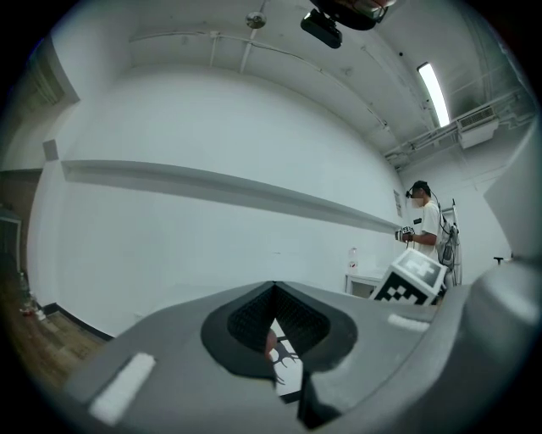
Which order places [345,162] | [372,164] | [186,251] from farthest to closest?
[372,164] > [345,162] > [186,251]

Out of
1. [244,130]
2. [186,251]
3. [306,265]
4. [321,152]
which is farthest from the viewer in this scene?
[321,152]

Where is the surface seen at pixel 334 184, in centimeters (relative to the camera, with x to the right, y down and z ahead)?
(62.6, -32.8, 118.7)

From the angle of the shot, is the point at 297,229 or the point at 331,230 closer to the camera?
the point at 297,229

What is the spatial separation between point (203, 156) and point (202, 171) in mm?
114

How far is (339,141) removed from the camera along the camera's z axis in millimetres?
1409

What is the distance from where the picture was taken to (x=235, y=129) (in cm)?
88.4

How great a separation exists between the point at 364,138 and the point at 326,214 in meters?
1.908

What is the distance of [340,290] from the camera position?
45.58 inches

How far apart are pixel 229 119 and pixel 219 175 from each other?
1.762 feet

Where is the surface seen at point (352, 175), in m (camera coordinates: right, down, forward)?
(0.974, -0.511, 1.364)

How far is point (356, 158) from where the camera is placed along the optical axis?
1494 millimetres

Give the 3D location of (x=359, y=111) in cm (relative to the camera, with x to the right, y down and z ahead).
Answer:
(134.2, -163.1, 140.3)

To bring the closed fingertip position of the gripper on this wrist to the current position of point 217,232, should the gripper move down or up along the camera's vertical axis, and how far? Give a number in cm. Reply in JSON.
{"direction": "down", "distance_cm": 5.7}

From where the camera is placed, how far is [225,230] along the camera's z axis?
875mm

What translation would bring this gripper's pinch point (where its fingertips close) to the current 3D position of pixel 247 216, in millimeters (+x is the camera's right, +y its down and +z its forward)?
(-195, -57, 842)

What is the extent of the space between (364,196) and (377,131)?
141.8 cm

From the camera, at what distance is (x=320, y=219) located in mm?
1208

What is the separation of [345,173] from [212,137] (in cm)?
138.8

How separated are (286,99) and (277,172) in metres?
1.103

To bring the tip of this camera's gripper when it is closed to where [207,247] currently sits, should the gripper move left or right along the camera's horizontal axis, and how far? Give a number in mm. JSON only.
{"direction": "left", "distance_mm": 449}

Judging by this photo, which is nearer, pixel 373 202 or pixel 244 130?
pixel 244 130

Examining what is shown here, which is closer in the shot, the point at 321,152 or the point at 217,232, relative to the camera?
the point at 217,232

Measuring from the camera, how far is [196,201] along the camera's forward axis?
831mm

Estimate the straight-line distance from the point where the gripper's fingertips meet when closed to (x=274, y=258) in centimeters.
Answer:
90.0

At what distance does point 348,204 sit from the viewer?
1.217 metres

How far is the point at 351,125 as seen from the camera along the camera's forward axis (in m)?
1.700
